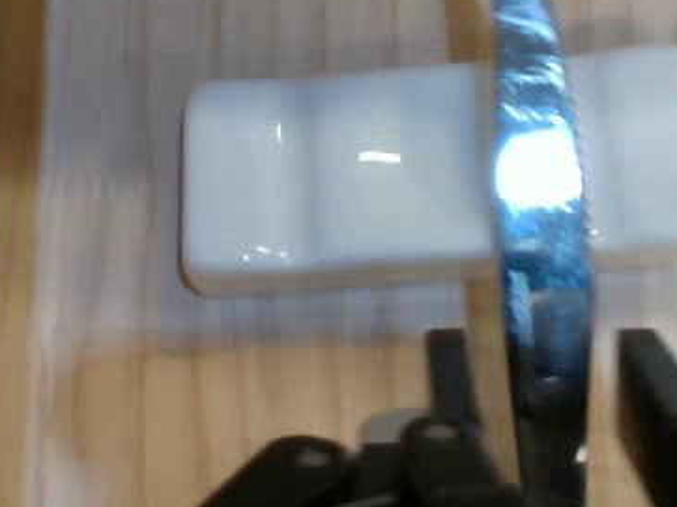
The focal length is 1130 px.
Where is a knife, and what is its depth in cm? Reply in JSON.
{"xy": [537, 171], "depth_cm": 20.8}
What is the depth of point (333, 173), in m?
0.230
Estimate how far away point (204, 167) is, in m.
0.232
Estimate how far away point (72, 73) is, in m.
0.256
